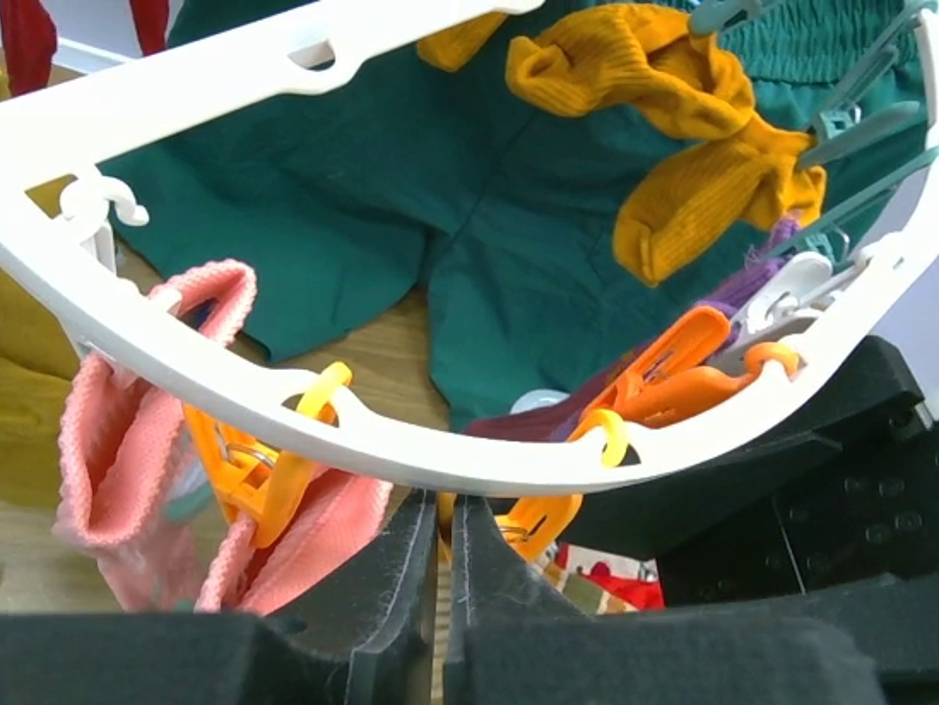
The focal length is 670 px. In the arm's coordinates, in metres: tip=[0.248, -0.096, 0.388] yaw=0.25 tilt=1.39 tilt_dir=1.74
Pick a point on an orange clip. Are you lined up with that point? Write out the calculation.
Orange clip: pixel (257, 479)
Going straight down, the gripper lands at: (447, 503)
Gap right in the picture ~ -0.040 m
Gap up in the picture ~ 0.004 m
Picture right, in the arm's axes = (cos(yaw), sin(yaw)) = (cos(0.25), sin(0.25)) = (0.969, 0.247)
Picture up, in the arm's axes = (-sin(yaw), cos(yaw)) = (-0.247, 0.969)
Move = gap right * picture right + gap up * picture up = -0.040 * (0.969, 0.247) + 0.004 * (-0.247, 0.969) = (-0.040, -0.006) m
Goal = tip + move = (0.248, -0.096) + (-0.040, -0.006) = (0.208, -0.102) m
Length of the move = sqrt((-0.040)**2 + (-0.006)**2) = 0.040 m
Lined up (within 0.02 m)? 0.040 >= 0.02, so no
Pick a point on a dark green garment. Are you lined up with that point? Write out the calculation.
Dark green garment: pixel (390, 183)
Going straight down, the gripper lands at: (447, 503)
Gap right in the picture ~ 0.042 m (measured parallel to the ground, though from here the point appears left of the landing spot)
Gap up in the picture ~ 0.359 m
Picture right, in the arm's axes = (cos(yaw), sin(yaw)) = (cos(0.25), sin(0.25)) = (0.969, 0.247)
Picture up, in the arm's axes = (-sin(yaw), cos(yaw)) = (-0.247, 0.969)
Move = gap right * picture right + gap up * picture up = 0.042 * (0.969, 0.247) + 0.359 * (-0.247, 0.969) = (-0.048, 0.358) m
Goal = tip + move = (0.248, -0.096) + (-0.048, 0.358) = (0.200, 0.262) m
Length of the move = sqrt((-0.048)**2 + 0.358**2) = 0.361 m
Lined up (within 0.02 m)? 0.361 >= 0.02, so no
